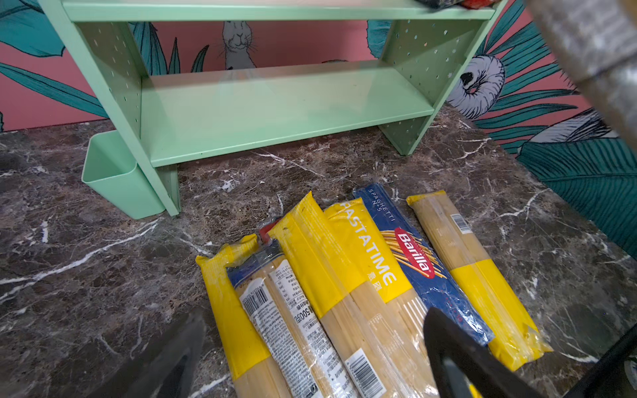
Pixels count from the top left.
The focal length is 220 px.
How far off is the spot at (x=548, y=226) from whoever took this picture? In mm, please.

approx. 464 mm

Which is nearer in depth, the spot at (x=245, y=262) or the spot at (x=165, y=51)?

the spot at (x=245, y=262)

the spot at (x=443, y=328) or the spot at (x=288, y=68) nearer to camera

the spot at (x=443, y=328)

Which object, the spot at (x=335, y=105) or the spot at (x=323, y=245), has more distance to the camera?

the spot at (x=335, y=105)

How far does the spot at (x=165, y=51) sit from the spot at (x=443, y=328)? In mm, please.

approx. 624 mm

